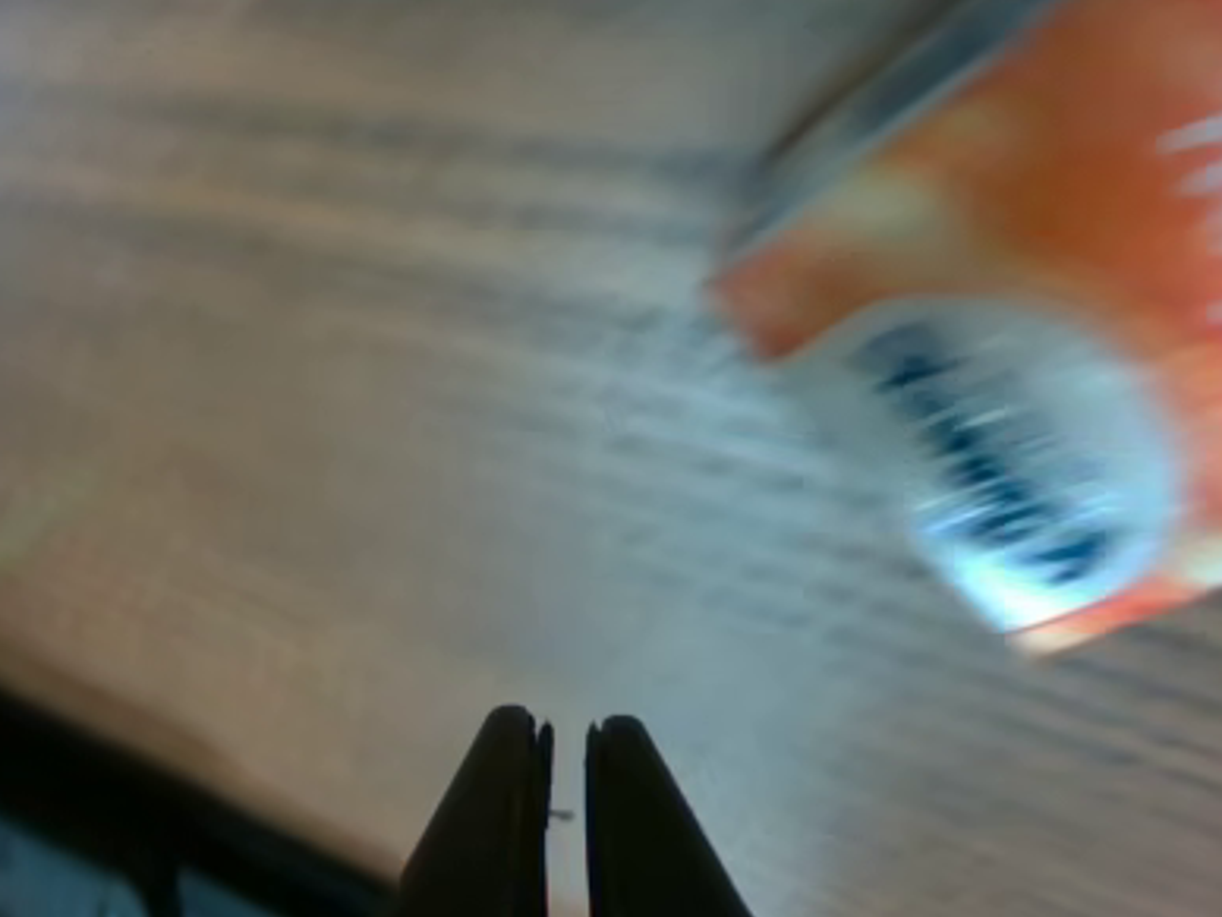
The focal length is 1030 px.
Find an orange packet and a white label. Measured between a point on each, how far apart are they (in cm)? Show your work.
Orange packet: at (1163, 278), depth ≈ 8.1 cm
White label: at (990, 408), depth ≈ 9.1 cm
Offset across the image ≈ 1.4 cm
Depth offset = 9.1 - 8.1 = 1.0 cm
Straight-line distance = √(offset across the image² + depth offset²) = √(1.4² + 1.0²) = 1.7 cm
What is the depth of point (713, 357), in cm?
13.2
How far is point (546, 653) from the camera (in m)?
0.173
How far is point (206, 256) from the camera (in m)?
0.156
